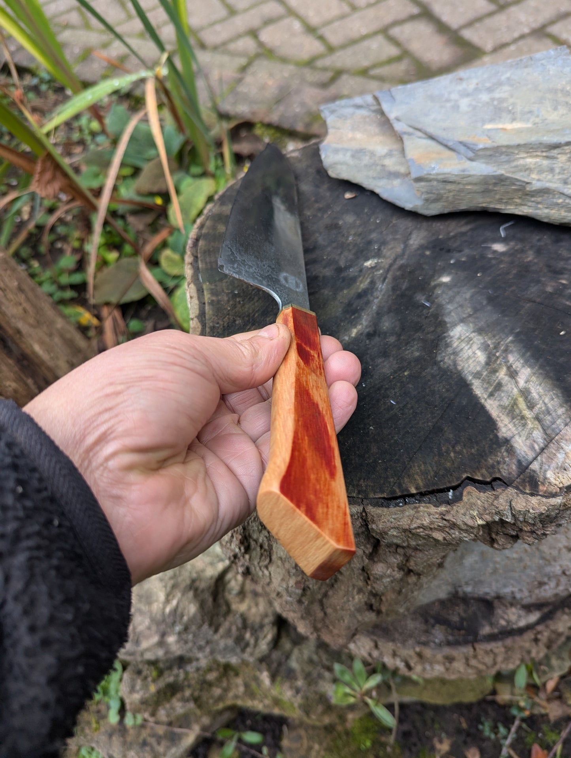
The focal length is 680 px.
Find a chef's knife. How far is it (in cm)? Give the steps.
Position in the image: (297, 378)
Edge pixels: (261, 154), (321, 578)
Span in the image = √((321 − 261)² + (578 − 154)²) = 428 px
Actual span ≈ 20.0 cm
Distance from the camera = focal length × actual span ÷ span in the image = 680 × 20.0 ÷ 428 = 31.8 cm
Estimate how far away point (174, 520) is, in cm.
32.6
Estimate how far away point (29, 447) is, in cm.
29.2
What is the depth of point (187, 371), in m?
0.33
